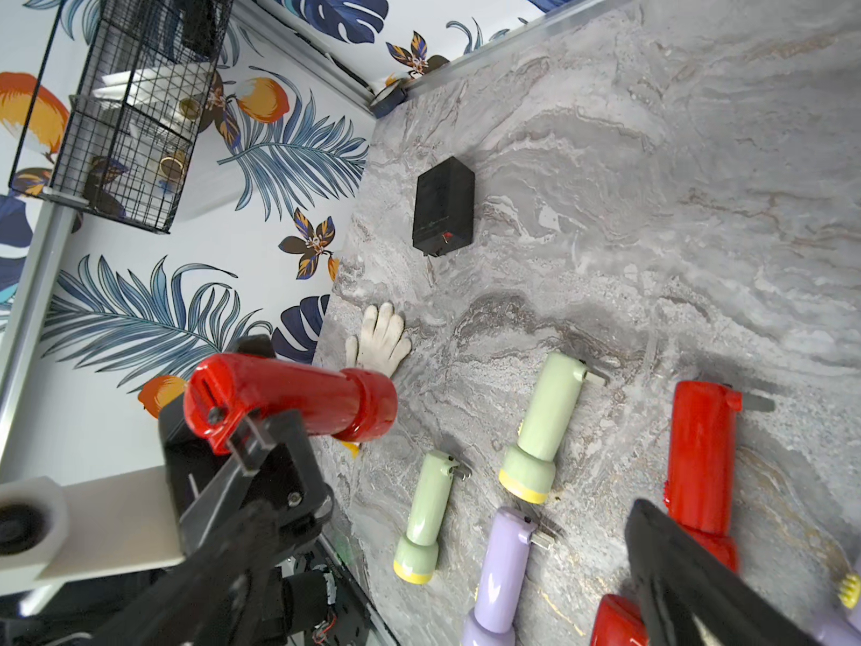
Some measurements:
Tell me how far into the scene the purple flashlight at column 487, row 624 sits, measured from the camera. (in cm) 31.1 cm
Left/right offset of the purple flashlight at column 487, row 624 with respect to the end effector, in cm? right by 2.9 cm
How much do I need to move up or down, in my own frame, to center the gripper on the purple flashlight at column 487, row 624, in cm? down by 27.3 cm
